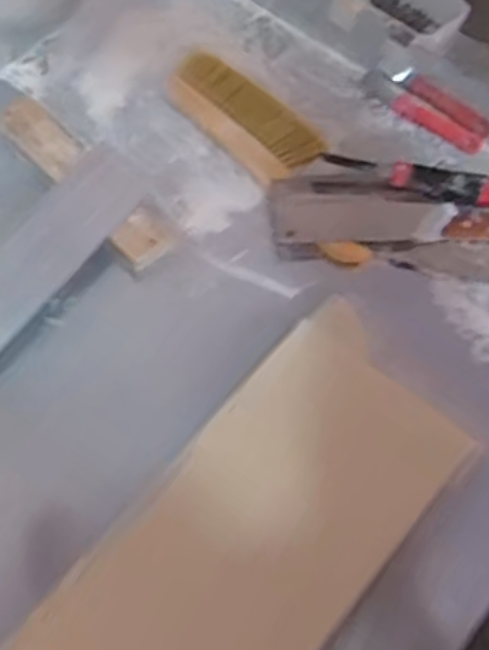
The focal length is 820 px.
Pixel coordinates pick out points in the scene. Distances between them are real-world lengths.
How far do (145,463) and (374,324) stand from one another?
0.944 feet

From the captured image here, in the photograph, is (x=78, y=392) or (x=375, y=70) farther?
(x=375, y=70)

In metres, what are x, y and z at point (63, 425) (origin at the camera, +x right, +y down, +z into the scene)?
(-0.193, 0.105, 0.875)

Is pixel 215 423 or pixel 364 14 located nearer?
pixel 215 423

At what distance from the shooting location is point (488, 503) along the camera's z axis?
2.892 feet

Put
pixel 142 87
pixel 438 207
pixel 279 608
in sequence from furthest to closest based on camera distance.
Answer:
pixel 142 87 → pixel 438 207 → pixel 279 608

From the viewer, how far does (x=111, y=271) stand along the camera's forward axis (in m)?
0.898

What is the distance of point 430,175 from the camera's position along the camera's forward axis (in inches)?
37.98

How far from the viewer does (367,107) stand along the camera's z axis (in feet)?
3.417

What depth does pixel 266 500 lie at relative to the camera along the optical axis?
0.868 metres

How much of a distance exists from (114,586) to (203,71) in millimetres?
621

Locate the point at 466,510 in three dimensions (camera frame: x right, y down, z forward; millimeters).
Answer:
(225, 185, 887)

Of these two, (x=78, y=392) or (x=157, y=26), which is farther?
(x=157, y=26)

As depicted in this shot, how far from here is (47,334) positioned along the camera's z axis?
2.882 ft

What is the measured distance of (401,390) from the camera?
88.7cm

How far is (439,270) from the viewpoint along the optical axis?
92.7cm

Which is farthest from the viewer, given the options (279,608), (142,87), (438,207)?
(142,87)

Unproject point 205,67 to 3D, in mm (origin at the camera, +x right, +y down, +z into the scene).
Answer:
(-50, -335, 1031)

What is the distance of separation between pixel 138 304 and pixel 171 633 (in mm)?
329

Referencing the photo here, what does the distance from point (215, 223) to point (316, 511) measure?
1.089 feet

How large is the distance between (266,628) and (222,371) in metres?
0.258

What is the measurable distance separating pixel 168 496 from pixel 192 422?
0.323 feet

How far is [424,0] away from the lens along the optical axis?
1023 mm
